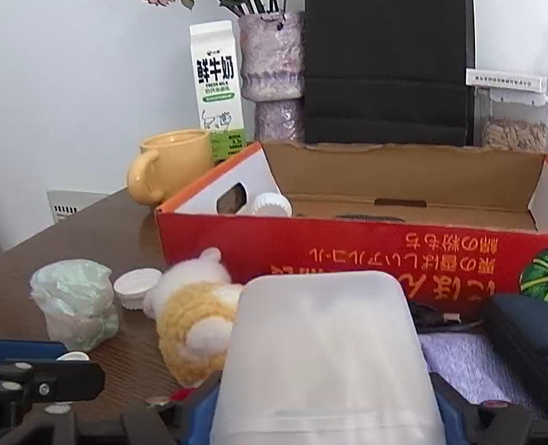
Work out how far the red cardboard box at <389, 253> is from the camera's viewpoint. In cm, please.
28.5 cm.
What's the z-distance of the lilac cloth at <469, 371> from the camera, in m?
0.217 m.
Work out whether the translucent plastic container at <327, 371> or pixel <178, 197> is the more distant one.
Pixel <178, 197>.
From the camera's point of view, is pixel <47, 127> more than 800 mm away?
Yes.
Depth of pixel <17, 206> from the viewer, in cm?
149.7 cm.
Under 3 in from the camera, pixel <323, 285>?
No.
